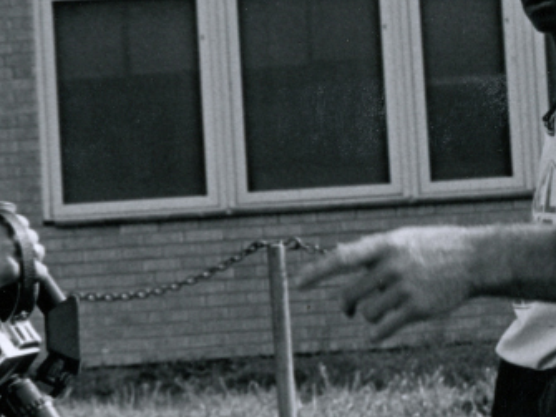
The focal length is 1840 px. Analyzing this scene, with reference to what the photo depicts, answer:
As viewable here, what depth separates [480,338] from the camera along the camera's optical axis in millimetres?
10468

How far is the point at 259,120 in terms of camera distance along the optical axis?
35.3 ft

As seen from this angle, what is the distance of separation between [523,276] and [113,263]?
9099 mm

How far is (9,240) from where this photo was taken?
2.64 metres

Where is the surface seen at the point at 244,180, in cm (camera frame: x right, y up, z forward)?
(-19, 16, 1072)

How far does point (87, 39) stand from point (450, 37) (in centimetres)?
211

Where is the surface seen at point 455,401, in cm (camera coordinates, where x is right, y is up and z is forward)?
(80, -87, 828)

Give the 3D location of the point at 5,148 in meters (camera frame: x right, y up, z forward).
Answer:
(-1.55, 0.34, 10.64)

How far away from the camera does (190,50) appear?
10.7 m

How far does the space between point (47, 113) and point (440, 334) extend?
2582mm

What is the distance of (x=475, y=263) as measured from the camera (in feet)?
5.57

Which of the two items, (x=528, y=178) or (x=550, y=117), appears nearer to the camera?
(x=550, y=117)

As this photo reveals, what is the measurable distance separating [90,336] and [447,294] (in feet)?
30.0

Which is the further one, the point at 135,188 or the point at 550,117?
the point at 135,188

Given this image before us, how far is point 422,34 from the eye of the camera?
10676 millimetres

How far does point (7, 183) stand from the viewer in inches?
419

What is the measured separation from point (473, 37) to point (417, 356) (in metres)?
1.95

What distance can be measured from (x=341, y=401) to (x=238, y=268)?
2299mm

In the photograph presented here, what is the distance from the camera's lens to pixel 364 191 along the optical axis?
10.7 m

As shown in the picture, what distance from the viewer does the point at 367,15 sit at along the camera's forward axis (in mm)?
10689
